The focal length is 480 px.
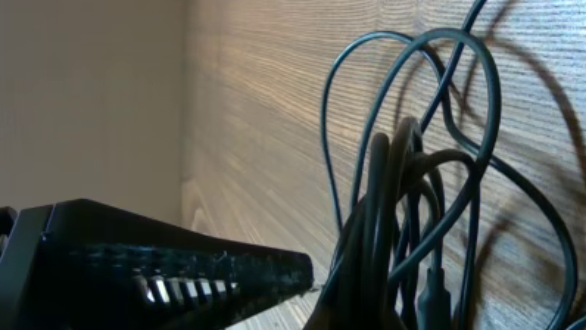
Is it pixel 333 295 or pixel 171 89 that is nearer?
pixel 333 295

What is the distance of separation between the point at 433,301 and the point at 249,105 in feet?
1.02

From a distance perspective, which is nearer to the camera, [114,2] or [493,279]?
[493,279]

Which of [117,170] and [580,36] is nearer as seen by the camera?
[580,36]

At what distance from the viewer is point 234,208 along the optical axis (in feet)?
1.73

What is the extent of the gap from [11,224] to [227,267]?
65 mm

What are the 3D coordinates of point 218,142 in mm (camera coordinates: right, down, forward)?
(-87, -28, 595)

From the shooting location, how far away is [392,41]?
9.05 inches

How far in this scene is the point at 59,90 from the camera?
0.76 m

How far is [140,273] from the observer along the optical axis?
0.15m

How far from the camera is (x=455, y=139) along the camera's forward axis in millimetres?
185

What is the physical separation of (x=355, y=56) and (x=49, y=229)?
0.18m

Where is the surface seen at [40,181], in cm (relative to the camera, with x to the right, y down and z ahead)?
(-38.2, 2.5, 78.9)

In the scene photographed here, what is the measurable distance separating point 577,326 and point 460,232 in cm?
5.9

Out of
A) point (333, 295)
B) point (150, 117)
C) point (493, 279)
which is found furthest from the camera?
point (150, 117)

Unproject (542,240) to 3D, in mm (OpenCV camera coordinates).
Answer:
(82, 25, 149)

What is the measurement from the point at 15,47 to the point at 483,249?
0.75 m

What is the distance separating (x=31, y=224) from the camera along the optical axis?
14.5cm

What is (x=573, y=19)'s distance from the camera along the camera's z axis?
0.440 feet

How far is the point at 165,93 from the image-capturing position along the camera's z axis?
2.677 feet

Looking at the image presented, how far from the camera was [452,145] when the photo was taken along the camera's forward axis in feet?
0.62

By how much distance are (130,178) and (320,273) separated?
59.0 cm

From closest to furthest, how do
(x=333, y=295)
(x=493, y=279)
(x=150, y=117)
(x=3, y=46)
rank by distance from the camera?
(x=333, y=295)
(x=493, y=279)
(x=3, y=46)
(x=150, y=117)
